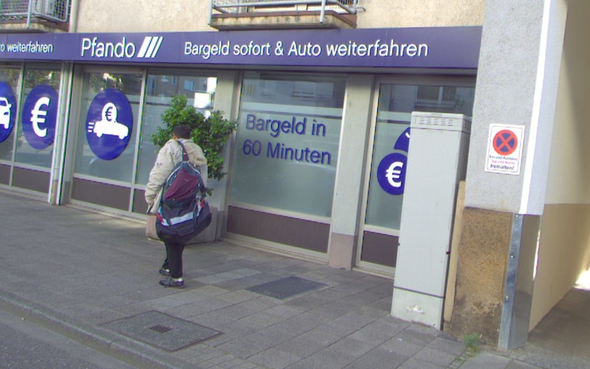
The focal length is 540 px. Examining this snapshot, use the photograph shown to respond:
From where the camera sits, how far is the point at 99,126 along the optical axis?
9912 millimetres

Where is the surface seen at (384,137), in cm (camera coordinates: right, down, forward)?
(116, -58, 692)

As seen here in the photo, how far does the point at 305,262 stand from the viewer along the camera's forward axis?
23.7 feet

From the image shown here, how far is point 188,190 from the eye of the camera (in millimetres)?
5402

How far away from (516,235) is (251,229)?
14.1ft

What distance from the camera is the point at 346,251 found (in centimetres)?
691

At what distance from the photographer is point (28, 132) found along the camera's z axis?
36.4 feet

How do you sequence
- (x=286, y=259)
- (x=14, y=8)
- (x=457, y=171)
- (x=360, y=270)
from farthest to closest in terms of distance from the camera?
(x=14, y=8), (x=286, y=259), (x=360, y=270), (x=457, y=171)

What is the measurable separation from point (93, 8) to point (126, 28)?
102 cm

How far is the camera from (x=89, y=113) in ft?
33.0

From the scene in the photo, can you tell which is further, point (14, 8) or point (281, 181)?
point (14, 8)

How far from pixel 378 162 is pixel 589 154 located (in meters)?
3.38

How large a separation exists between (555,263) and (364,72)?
3.16m

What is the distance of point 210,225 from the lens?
220 inches

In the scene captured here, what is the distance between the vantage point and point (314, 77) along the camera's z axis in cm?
804

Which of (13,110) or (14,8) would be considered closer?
(14,8)

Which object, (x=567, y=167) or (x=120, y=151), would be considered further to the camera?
(x=120, y=151)

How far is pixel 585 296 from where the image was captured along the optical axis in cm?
704

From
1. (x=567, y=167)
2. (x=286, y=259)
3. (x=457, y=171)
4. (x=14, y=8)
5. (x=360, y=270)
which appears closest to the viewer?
(x=457, y=171)

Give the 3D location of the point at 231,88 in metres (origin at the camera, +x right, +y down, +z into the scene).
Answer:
(-0.90, -1.35, 8.09)

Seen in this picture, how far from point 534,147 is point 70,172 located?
843 centimetres

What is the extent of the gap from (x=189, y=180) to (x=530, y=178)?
315 centimetres

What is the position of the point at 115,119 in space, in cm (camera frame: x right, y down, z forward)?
(-301, -108, 971)
